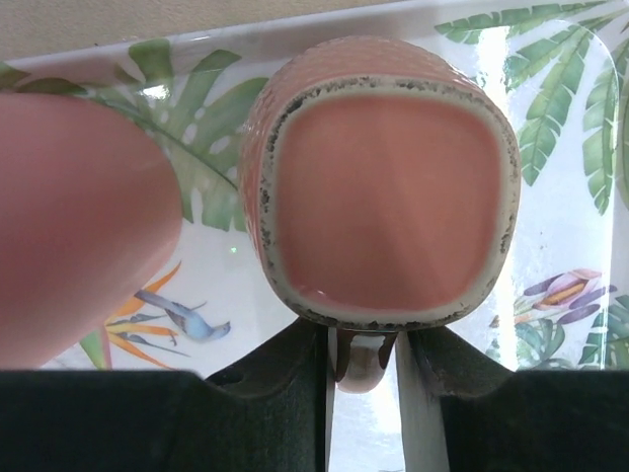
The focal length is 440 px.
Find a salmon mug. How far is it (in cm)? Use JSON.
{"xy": [380, 186], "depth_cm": 8.4}
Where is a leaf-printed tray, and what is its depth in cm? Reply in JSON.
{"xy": [567, 61], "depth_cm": 17.7}
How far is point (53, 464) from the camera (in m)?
0.030
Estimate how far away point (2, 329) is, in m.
0.096
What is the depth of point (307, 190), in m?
0.082
